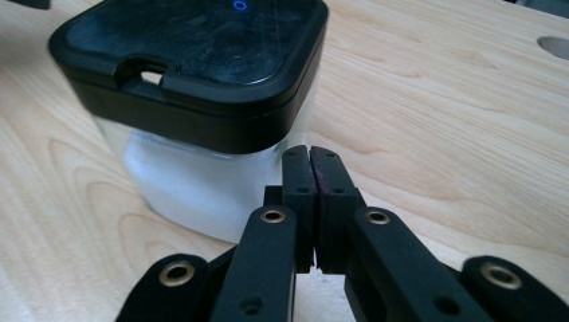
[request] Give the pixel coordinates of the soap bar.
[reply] I can't see the soap bar here.
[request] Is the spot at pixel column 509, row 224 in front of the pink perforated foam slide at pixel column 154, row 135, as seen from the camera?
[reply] The camera can't see the pink perforated foam slide from here.
